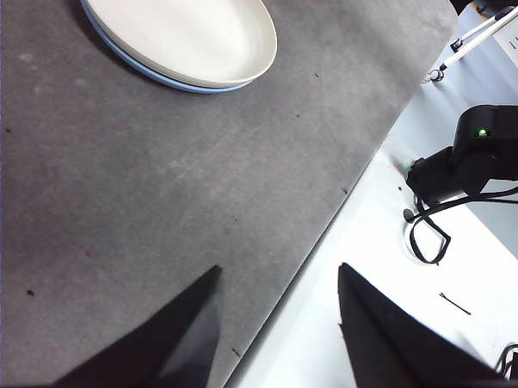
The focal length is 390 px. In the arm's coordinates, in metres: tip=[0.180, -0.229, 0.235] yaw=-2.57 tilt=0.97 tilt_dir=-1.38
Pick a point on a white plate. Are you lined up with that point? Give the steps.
White plate: at (201, 30)
Where the gripper would land if lowered vertically: (144, 350)
Offset right in the picture ≈ 0.004 m
Offset up in the picture ≈ 0.321 m
Picture right, in the arm's axes = (cos(yaw), sin(yaw)) = (cos(-2.57), sin(-2.57)) = (-0.841, -0.541)
Picture up, in the arm's axes = (-sin(yaw), cos(yaw)) = (0.541, -0.841)
Move = offset right · picture right + offset up · picture up = 0.004 · (-0.841, -0.541) + 0.321 · (0.541, -0.841) = (0.170, -0.272) m
New position = tip + move = (0.180, -0.229) + (0.170, -0.272) = (0.350, -0.501) m
Distance to move = √(0.170² + (-0.272)²) = 0.321 m
Lined up (within 0.02 m)? 0.321 ≥ 0.02, so no
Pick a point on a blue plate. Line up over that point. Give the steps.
Blue plate: at (161, 78)
Where the gripper would land if lowered vertically: (144, 350)
Offset right in the picture ≈ -0.028 m (as if seen from straight overhead; perspective puts the point's pixel right of the landing spot)
Offset up in the picture ≈ 0.228 m
Picture right, in the arm's axes = (cos(yaw), sin(yaw)) = (cos(-2.57), sin(-2.57)) = (-0.841, -0.541)
Picture up, in the arm's axes = (-sin(yaw), cos(yaw)) = (0.541, -0.841)
Move = offset right · picture right + offset up · picture up = -0.028 · (-0.841, -0.541) + 0.228 · (0.541, -0.841) = (0.147, -0.177) m
New position = tip + move = (0.180, -0.229) + (0.147, -0.177) = (0.327, -0.406) m
Distance to move = √(0.147² + (-0.177)²) = 0.230 m
Already lined up (within 0.02 m)? 0.230 ≥ 0.02, so no
